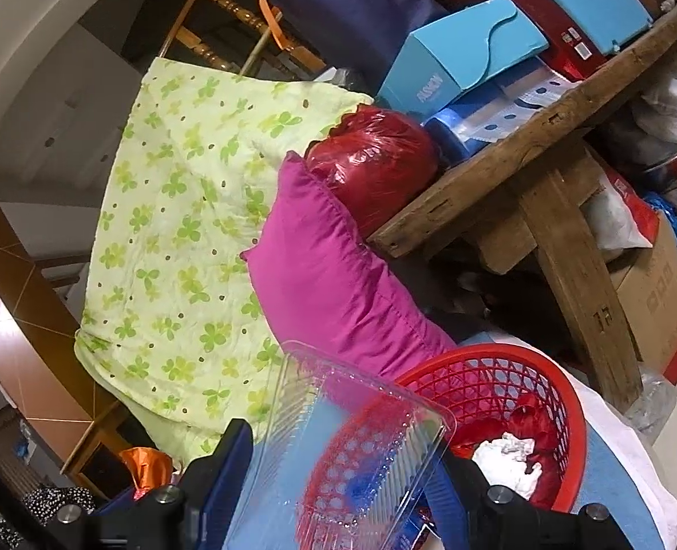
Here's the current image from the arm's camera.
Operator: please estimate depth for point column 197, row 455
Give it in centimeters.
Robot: Approx. 115.5 cm
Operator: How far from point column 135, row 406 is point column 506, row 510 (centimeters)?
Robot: Approx. 150.7 cm
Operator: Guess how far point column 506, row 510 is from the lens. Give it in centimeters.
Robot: Approx. 6.1 cm
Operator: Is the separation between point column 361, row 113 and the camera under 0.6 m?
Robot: Yes
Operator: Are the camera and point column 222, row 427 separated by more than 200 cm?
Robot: No
